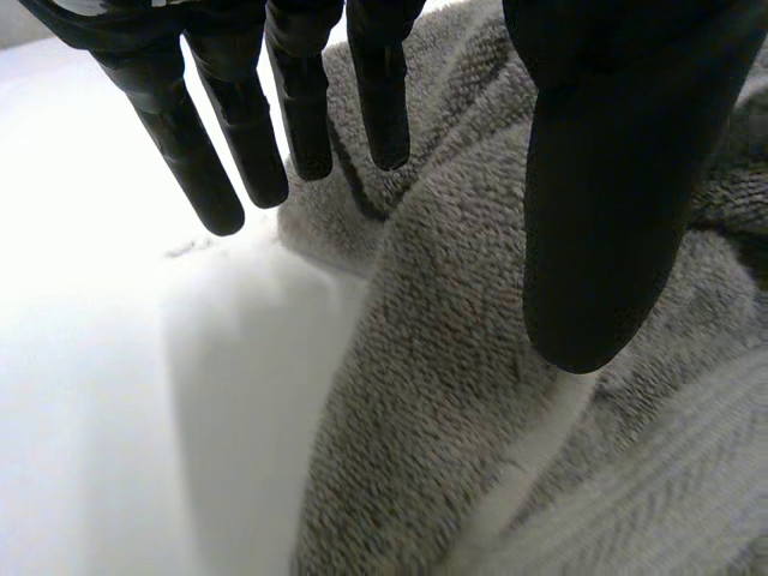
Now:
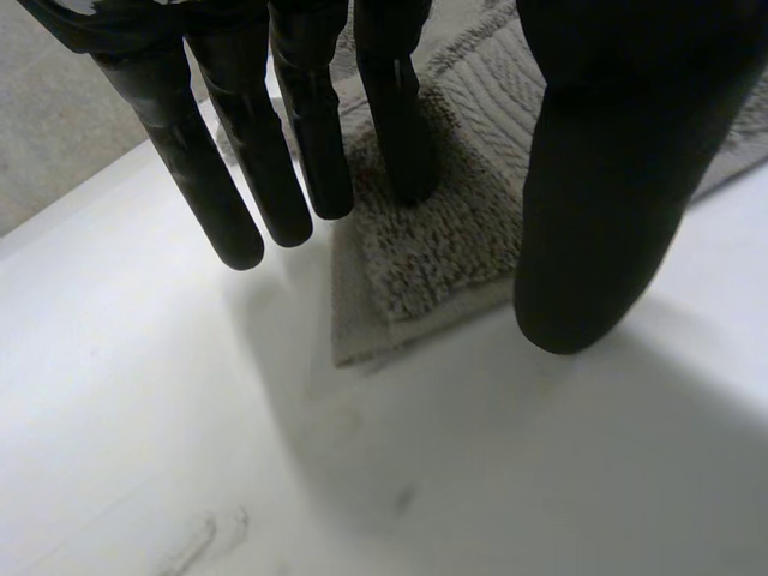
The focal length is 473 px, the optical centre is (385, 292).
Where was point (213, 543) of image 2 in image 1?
[193, 247]
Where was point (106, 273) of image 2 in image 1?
[108, 122]
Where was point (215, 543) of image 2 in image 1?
[194, 247]
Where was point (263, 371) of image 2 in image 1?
hidden
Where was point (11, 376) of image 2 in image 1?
[39, 170]
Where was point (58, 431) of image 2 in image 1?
[92, 202]
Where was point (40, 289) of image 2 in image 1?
[43, 119]
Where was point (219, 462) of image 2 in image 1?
[197, 223]
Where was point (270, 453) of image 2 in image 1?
hidden
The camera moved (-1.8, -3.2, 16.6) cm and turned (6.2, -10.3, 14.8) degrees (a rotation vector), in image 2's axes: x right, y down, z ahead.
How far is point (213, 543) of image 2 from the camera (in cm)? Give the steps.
Match in image 1: (193, 247)
Lens distortion: small
Corrected for the turn = (193, 247) rotated by (-6.2, 10.3, -14.8) degrees = (287, 336)
Parallax in y = 336 - 543 = -207 px
Pixels from centre = 336 - 292 = 44 px
Depth = (focal length * move down - pixels from centre * move ahead) / parallax = (473 * (-3.2) - 44 * 16.6) / (-207) = (-1513.6 - 730.4) / (-207) = -2244 / (-207) = 10.8 cm
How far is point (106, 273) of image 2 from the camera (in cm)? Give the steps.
Match in image 1: (108, 122)
Lens distortion: small
Corrected for the turn = (108, 122) rotated by (-6.2, 10.3, -14.8) degrees = (193, 246)
Parallax in x = 193 - 106 = 87 px
Pixels from centre = 193 - 385 = -192 px
Depth = (focal length * move right - pixels from centre * move ahead) / parallax = (473 * (-1.8) - (-192) * 16.6) / 87 = (-851.4 - (-3187.2)) / 87 = 2335.8 / 87 = 26.8 cm
